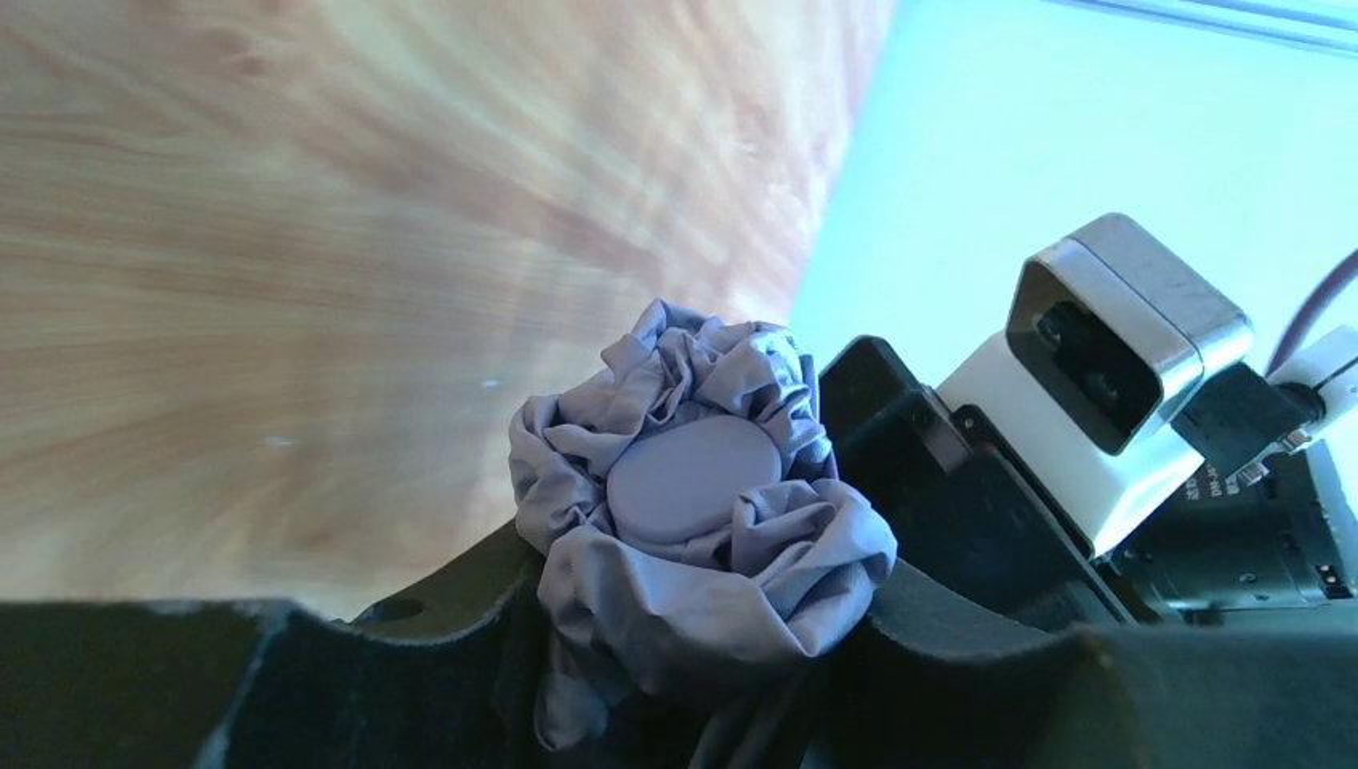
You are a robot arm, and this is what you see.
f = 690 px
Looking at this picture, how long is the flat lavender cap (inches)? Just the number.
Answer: 1.0
